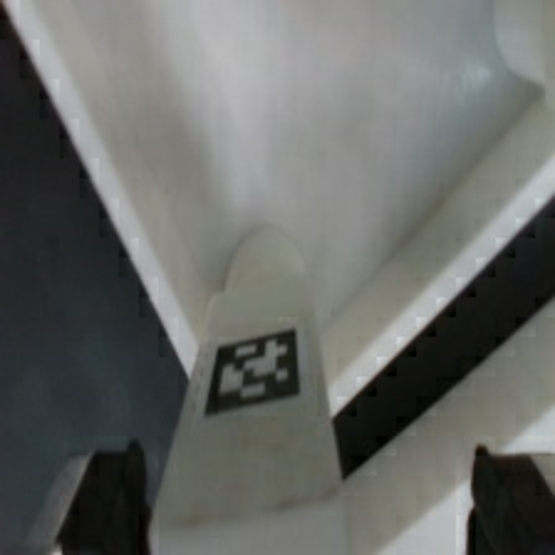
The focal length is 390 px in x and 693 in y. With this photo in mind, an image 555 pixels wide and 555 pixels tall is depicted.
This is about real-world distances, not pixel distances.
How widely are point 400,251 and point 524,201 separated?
42 millimetres

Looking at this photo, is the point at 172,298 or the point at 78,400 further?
the point at 78,400

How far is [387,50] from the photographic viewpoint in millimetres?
138

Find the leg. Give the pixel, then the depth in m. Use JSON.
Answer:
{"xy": [256, 372], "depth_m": 0.088}

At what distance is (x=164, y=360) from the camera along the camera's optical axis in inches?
6.28

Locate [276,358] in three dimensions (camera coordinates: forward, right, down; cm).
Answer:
(9.2, -0.1, 1.1)

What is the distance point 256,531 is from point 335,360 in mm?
81

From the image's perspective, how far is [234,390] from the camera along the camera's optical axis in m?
0.085

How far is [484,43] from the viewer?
0.457ft

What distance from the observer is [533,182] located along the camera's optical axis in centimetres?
12.4

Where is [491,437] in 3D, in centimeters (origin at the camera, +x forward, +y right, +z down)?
(14.9, 8.0, 3.5)

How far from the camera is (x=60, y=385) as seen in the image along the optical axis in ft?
0.522

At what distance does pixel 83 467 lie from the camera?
76 mm

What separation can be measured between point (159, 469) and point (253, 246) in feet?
0.242

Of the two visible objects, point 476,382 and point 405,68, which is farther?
point 476,382

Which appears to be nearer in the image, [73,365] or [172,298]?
[172,298]

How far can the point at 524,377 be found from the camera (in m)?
0.155

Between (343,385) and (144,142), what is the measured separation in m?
0.085
